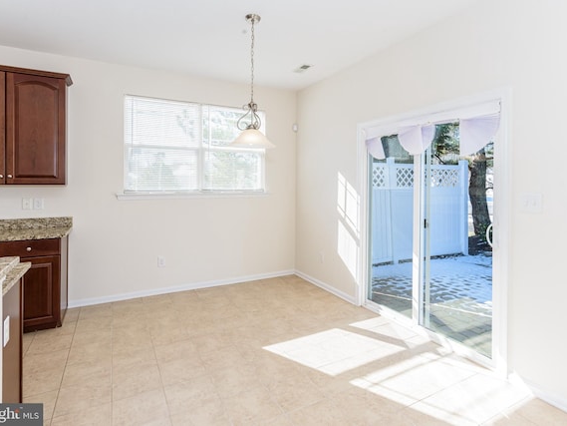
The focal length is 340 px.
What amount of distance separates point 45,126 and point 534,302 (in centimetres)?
452

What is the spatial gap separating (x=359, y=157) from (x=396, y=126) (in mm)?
630

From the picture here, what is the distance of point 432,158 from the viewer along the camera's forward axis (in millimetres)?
3100

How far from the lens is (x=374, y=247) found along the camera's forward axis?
3872 mm

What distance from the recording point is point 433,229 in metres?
3.15

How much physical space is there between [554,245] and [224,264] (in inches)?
147

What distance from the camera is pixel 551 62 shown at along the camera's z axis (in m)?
2.14

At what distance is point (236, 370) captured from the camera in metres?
2.61

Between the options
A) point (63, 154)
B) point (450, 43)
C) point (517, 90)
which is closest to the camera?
point (517, 90)

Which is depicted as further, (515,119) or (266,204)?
(266,204)

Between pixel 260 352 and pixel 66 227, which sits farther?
pixel 66 227

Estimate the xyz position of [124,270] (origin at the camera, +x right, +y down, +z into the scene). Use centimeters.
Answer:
(-195, 71, 423)

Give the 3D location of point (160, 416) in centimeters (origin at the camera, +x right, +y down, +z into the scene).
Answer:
(-74, 123, 209)

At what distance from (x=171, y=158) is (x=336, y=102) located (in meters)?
2.22

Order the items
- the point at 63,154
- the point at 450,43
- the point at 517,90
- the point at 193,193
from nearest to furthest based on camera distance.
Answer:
the point at 517,90, the point at 450,43, the point at 63,154, the point at 193,193

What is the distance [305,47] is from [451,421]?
3410 millimetres

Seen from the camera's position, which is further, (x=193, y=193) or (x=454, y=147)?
(x=193, y=193)

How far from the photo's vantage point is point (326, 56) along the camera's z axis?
12.3ft

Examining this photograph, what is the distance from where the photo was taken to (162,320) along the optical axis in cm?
357

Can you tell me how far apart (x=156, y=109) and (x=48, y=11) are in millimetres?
1533

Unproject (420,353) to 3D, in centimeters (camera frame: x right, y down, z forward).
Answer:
(114, 118, 282)

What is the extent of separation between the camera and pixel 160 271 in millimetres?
4442

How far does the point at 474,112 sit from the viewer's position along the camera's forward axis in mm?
2603
